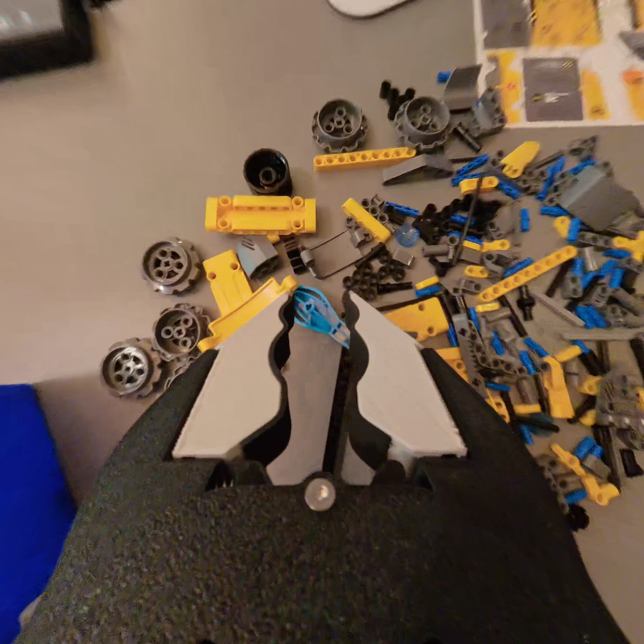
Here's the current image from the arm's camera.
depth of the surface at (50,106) 20.4 cm
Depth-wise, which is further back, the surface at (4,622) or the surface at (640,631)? The surface at (640,631)
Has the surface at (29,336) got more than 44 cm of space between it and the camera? No
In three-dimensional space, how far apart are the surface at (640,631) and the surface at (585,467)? 10.2 cm
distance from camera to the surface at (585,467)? 17.1 cm
